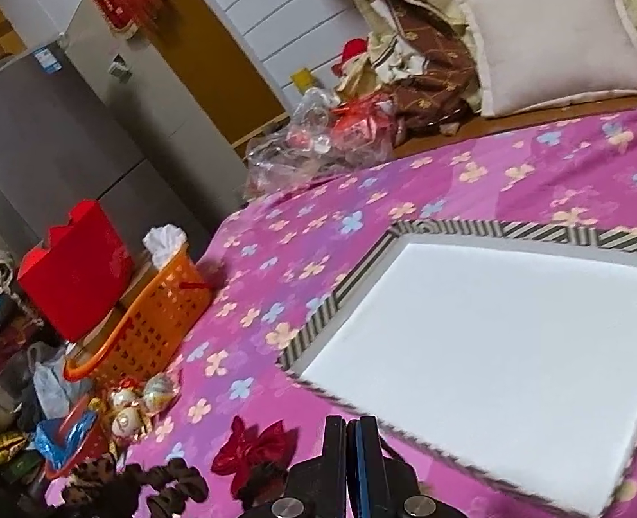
1. Tell me how far it is between point (286, 105) and point (575, 45). Measure in cm. No need to be exact.
around 96 centimetres
2. Roughly how far is point (303, 265) from point (605, 307) in the actual scene in cm? No need to be exact.
around 44 centimetres
3. what depth is point (575, 45) at
Measure in cm. No need to be exact.
around 61 centimetres
4. please estimate depth for point (303, 265)
Measure in cm. No need to be exact.
around 62 centimetres
